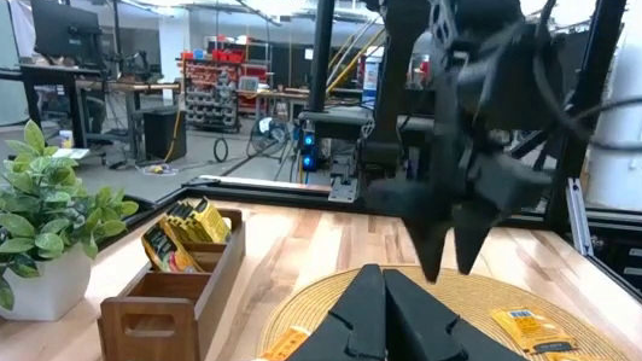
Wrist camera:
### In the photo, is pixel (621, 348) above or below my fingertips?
In the photo, pixel (621, 348) is below the fingertips.

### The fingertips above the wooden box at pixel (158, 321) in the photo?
Yes.

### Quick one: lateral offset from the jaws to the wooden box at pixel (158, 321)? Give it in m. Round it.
0.17 metres left, more or less.

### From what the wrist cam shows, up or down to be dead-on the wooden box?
Shift down.

